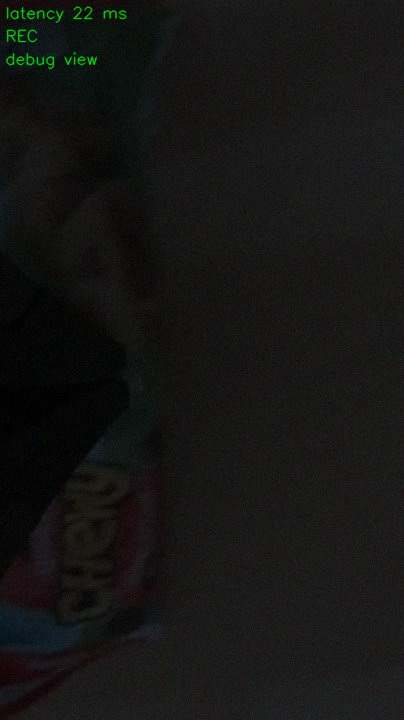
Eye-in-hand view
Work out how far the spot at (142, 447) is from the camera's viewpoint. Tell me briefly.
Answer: About 12.8 centimeters from the camera.
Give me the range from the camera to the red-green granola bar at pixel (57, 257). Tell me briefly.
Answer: 11.6 centimeters.
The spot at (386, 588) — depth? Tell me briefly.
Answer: 14.1 centimeters.
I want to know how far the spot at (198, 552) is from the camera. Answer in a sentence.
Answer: The spot at (198, 552) sits about 14.3 centimeters away.
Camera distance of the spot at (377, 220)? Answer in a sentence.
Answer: It's roughly 12.0 centimeters from the lens.
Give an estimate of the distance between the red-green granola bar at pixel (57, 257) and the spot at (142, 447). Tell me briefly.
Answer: Roughly 3.8 centimeters in a straight line.
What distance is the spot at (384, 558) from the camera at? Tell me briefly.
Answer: Depth: 13.9 centimeters.
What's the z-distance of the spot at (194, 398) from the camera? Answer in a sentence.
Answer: The camera is 13.3 centimeters from the spot at (194, 398).
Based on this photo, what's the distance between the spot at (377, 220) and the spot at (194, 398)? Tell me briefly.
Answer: Around 4.8 centimeters, point to point.
